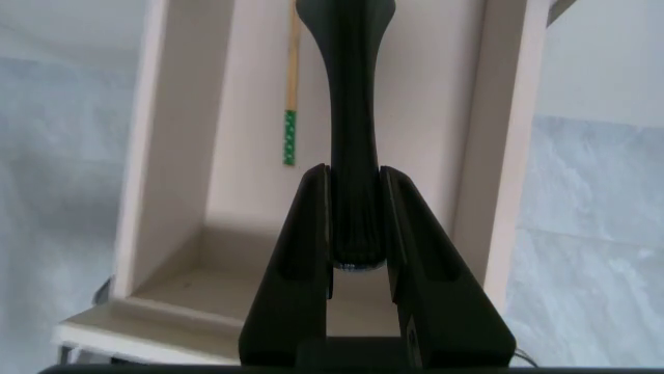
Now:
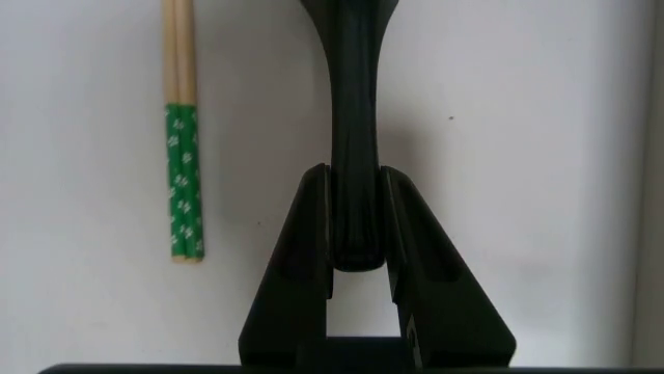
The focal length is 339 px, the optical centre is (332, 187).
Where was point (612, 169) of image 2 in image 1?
[457, 152]
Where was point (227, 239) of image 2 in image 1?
[304, 167]
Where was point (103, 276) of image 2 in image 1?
[258, 177]
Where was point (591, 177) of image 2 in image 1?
[448, 155]
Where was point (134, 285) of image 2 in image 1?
[268, 181]
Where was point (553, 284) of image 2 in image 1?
[430, 197]
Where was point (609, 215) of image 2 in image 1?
[455, 171]
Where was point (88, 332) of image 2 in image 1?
[250, 198]
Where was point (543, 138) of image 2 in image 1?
[428, 138]
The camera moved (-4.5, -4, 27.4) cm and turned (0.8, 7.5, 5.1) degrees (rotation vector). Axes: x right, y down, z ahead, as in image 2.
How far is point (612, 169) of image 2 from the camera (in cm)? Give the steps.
In image 1: (457, 152)
Lens distortion: small
Corrected for the turn = (457, 152) rotated by (-0.8, -7.5, -5.1) degrees = (405, 149)
Shift in x = 405 - 612 = -207 px
Pixels from centre = 405 - 332 = 73 px
Depth = (focal length * move right - pixels from centre * move ahead) / shift = (339 * (-4.5) - 73 * 27.4) / (-207) = (-1525.5 - 2000.2) / (-207) = -3525.7 / (-207) = 17.0 cm
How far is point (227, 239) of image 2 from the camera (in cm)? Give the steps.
In image 1: (304, 167)
Lens distortion: small
Corrected for the turn = (304, 167) rotated by (-0.8, -7.5, -5.1) degrees = (257, 176)
Shift in y = 176 - 239 = -63 px
Pixels from centre = 176 - 187 = -11 px
Depth = (focal length * move down - pixels from centre * move ahead) / shift = (339 * (-4) - (-11) * 27.4) / (-63) = (-1356 - (-301.4)) / (-63) = -1054.6 / (-63) = 16.7 cm
